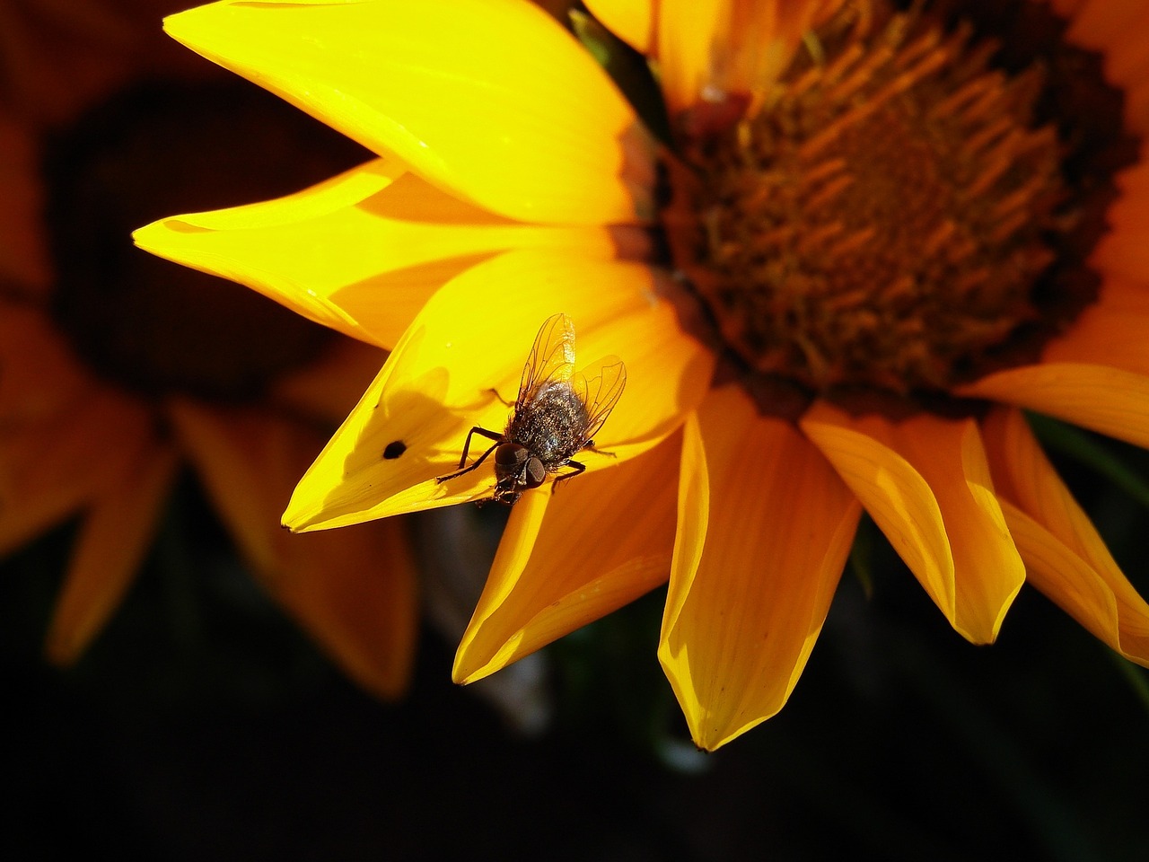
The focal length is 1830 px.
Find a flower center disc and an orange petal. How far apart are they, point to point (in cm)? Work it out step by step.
Flower center disc: at (160, 181), depth: about 14.0 cm
Orange petal: at (354, 245), depth: about 10.2 cm
Gap across the image: about 2.1 cm
Depth gap = 14.0 - 10.2 = 3.8 cm
Straight-line distance = sqrt(gap across the image^2 + depth gap^2) = sqrt(2.1^2 + 3.8^2) = 4.3 cm
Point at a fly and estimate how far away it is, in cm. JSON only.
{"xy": [548, 415], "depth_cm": 11.0}
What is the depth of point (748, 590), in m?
0.10
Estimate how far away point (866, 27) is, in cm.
12.2
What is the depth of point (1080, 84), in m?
0.12
